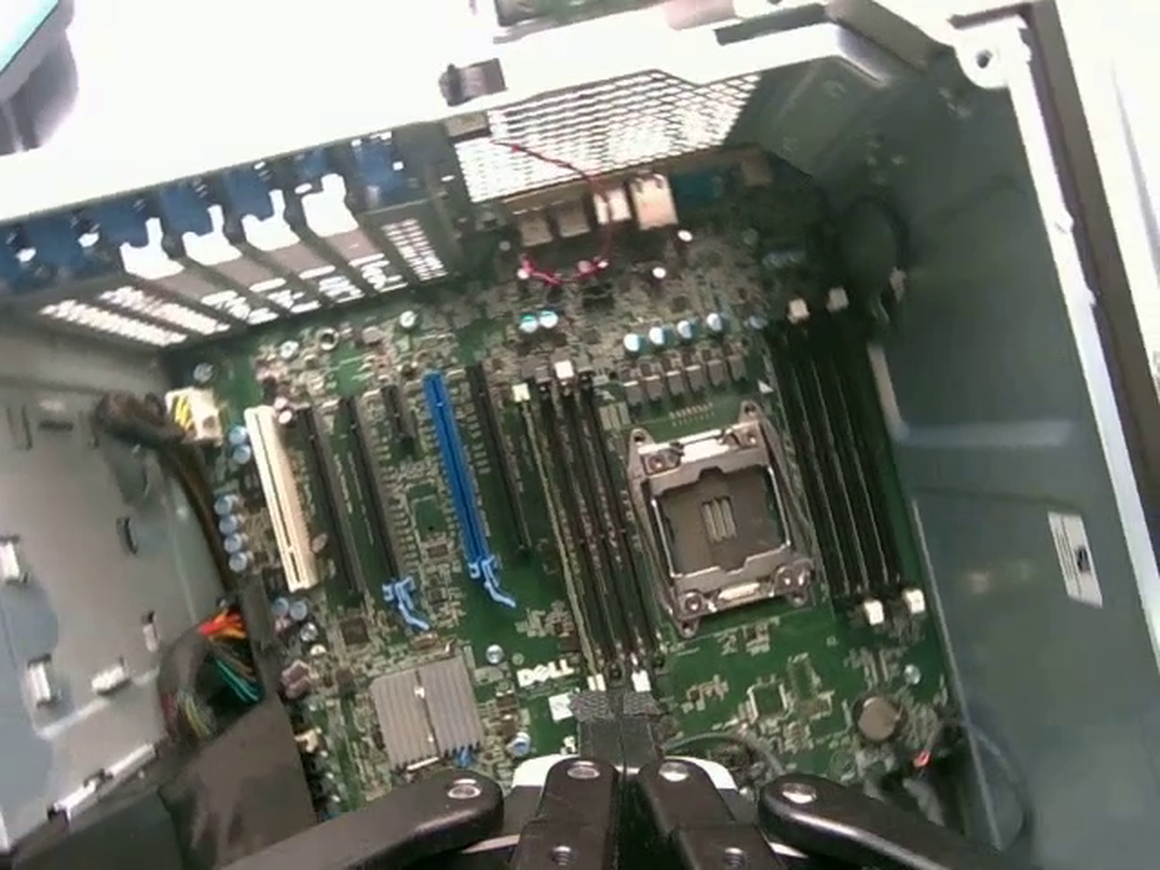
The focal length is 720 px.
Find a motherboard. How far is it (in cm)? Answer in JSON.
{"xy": [517, 490], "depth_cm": 34.6}
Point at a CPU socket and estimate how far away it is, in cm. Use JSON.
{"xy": [715, 502], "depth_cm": 34.8}
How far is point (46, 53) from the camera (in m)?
0.345
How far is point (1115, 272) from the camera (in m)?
0.203
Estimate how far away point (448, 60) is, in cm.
19.6
